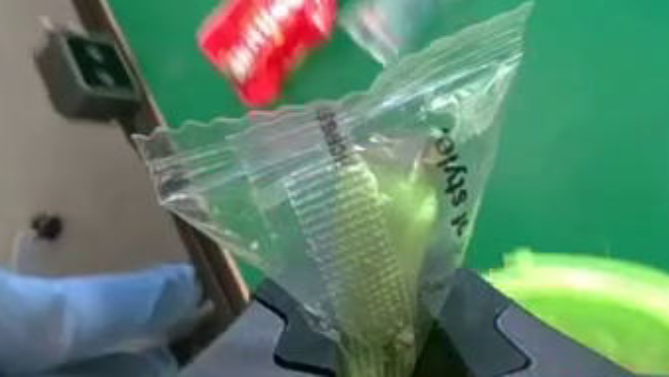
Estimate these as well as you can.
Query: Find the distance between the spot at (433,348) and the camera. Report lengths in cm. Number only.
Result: 7.4
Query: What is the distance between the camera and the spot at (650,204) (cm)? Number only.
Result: 28.0
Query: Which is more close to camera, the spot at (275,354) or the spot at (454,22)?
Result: spot at (275,354)
